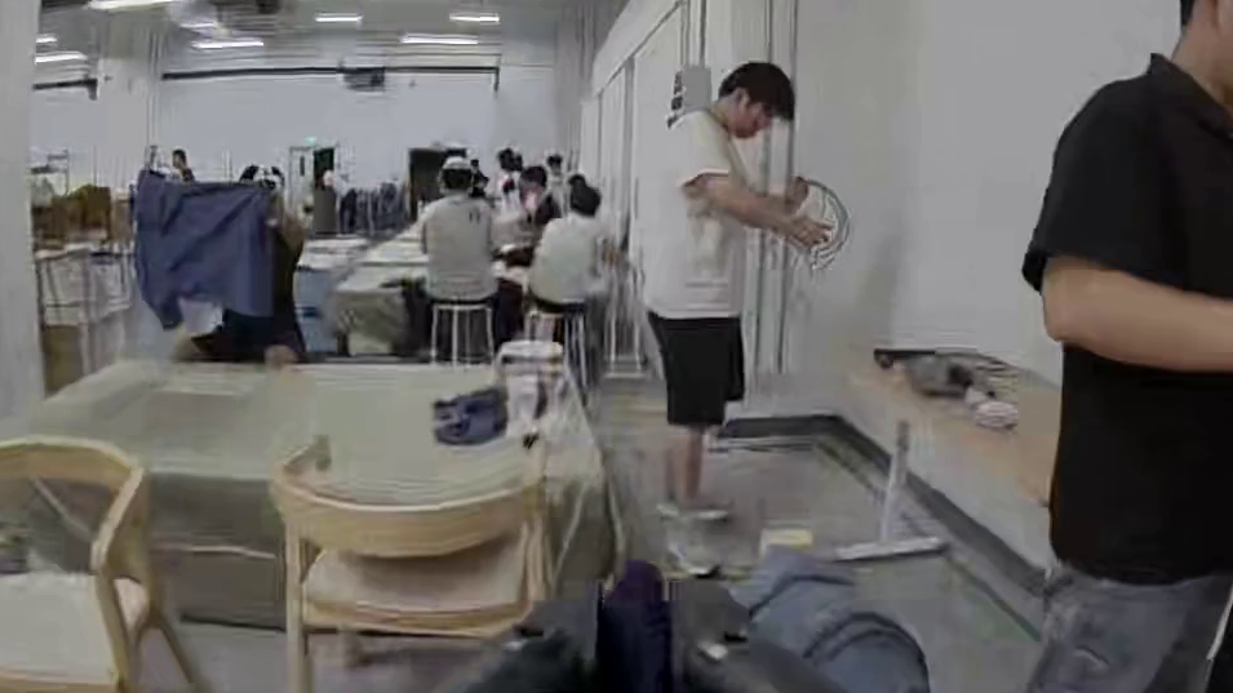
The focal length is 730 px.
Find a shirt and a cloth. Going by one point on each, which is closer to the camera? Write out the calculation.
Shirt: at (692, 245), depth ≈ 248.8 cm
Cloth: at (1175, 190), depth ≈ 76.7 cm
Compare the depths: 76.7 < 248.8
Closer: cloth
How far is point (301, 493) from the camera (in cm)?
116.2
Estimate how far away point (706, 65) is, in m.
3.470
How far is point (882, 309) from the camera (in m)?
3.018
